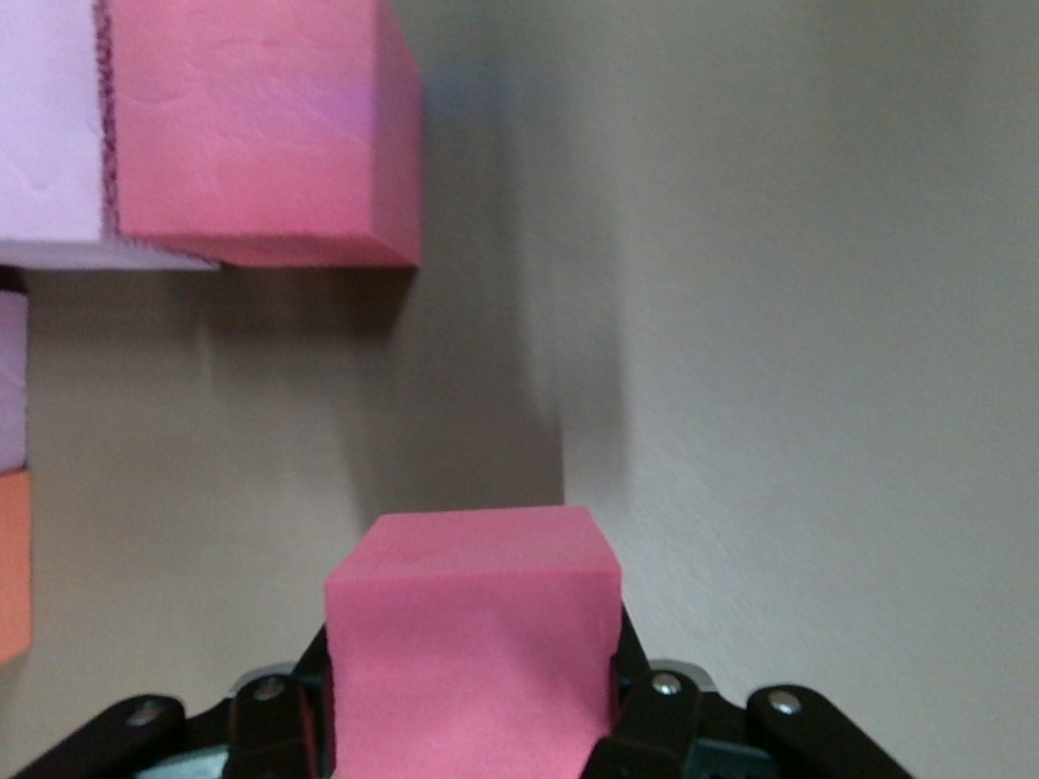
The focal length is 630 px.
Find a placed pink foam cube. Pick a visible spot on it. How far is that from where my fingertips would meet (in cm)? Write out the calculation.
Where the fingertips would meet: at (481, 620), depth ~ 16.4 cm
Placed pink foam cube: at (474, 620), depth ~ 12.3 cm
Ahead = object depth - fingertip depth = 12.3 - 16.4 = -4.1 cm
Right of the fingertips ~ 0.1 cm
Down from the fingertips ~ -1.5 cm
Distance = sqrt(ahead**2 + right**2 + down**2) = sqrt((-4.1)**2 + 0.1**2 + (-1.5)**2) = 4.4 cm
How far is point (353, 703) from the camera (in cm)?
12.3
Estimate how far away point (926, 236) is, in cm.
20.0
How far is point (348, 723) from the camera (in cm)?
12.3
